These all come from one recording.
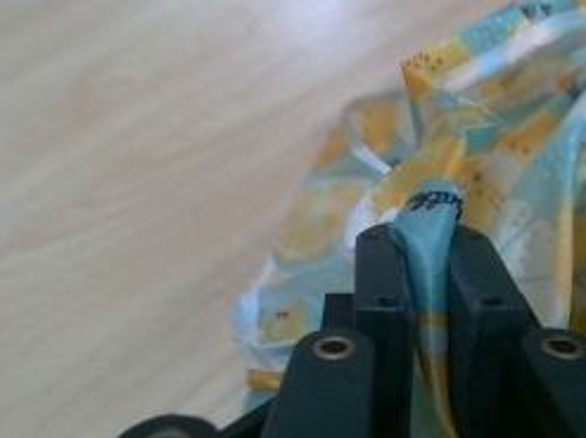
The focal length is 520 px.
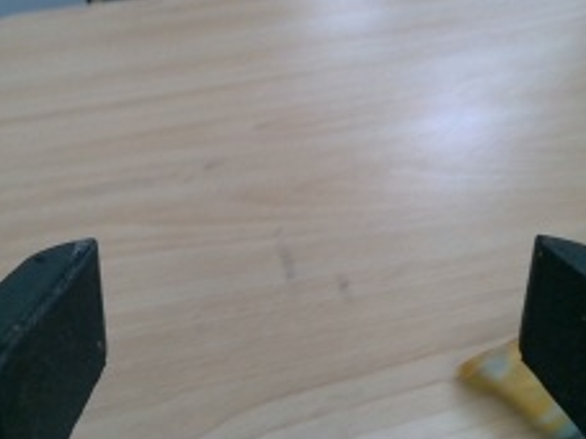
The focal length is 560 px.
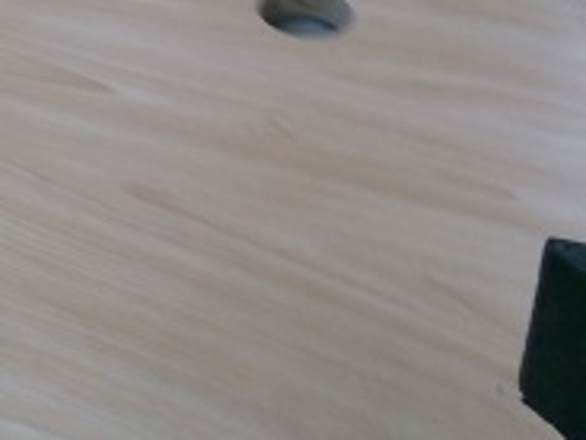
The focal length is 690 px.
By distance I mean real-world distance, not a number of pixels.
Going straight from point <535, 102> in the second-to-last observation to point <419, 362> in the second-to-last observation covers 20 centimeters.
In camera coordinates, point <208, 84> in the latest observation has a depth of 32 centimeters.
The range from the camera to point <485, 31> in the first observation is 18 centimeters.
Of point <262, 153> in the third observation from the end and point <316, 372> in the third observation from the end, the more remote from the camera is point <262, 153> in the third observation from the end.
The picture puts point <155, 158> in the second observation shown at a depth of 30 centimeters.
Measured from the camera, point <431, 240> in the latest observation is 27 centimeters away.
